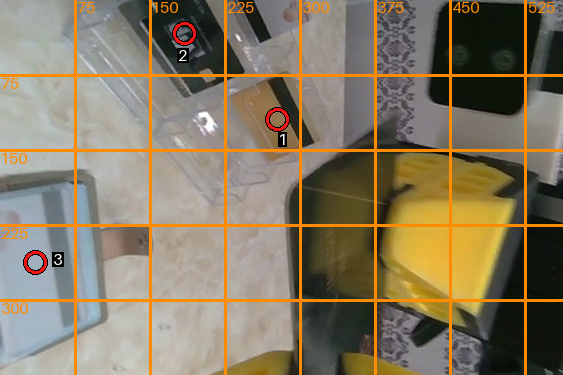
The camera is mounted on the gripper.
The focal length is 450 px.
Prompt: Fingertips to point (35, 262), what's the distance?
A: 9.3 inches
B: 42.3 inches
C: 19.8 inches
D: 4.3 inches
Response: A

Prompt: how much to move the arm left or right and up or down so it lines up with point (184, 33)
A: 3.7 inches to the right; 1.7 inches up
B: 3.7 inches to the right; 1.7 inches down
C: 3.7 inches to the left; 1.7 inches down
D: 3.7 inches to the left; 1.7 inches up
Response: D

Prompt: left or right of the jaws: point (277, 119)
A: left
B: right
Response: A

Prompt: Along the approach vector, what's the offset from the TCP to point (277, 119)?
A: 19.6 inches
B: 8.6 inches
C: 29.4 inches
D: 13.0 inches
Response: D

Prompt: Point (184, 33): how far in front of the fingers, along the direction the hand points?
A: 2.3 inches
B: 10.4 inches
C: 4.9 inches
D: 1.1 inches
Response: B

